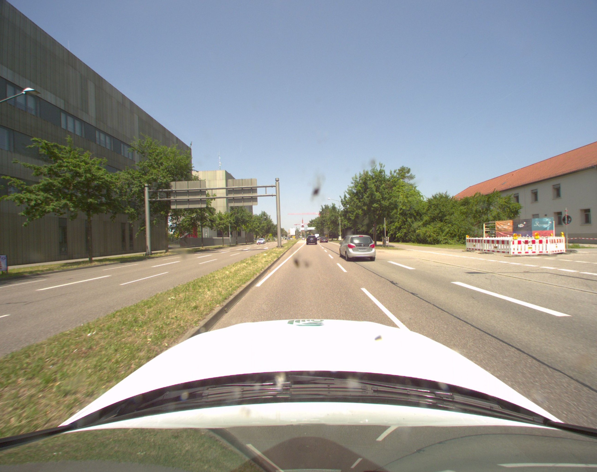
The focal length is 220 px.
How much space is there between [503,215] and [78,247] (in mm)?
46927

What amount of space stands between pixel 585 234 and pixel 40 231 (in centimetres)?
5633

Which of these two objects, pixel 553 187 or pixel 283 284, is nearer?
pixel 283 284

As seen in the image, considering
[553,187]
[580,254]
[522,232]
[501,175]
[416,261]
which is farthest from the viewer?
[501,175]

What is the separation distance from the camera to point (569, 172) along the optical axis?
26318 millimetres

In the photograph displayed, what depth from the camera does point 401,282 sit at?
23.5 ft

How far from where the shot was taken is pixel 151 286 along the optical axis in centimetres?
728

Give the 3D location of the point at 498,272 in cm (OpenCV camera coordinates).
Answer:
(770, 146, 879)

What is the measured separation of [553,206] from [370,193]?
25.6 m

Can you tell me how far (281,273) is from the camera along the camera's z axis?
360 inches

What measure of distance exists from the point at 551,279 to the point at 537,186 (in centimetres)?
3510

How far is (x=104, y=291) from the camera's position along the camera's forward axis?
704 centimetres

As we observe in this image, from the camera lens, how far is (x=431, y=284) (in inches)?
267

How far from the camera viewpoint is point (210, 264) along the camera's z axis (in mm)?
13049

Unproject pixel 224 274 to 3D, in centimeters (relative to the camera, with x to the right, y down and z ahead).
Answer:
(-277, 139, 794)

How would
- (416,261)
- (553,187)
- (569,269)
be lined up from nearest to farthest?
1. (569,269)
2. (416,261)
3. (553,187)

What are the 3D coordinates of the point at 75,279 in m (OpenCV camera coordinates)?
(-10.85, 2.09, 10.68)

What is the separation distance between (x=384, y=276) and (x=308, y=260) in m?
6.41

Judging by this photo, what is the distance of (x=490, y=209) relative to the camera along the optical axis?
26.8 m

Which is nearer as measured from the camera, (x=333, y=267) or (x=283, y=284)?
(x=283, y=284)

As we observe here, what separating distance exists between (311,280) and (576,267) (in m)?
11.0

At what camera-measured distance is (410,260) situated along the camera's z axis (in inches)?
525
